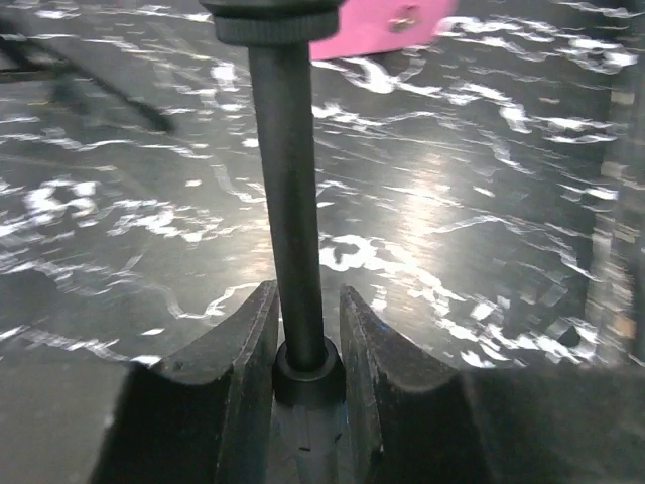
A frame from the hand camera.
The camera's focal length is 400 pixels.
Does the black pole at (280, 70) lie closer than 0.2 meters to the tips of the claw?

Yes

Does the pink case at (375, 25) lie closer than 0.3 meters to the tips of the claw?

Yes

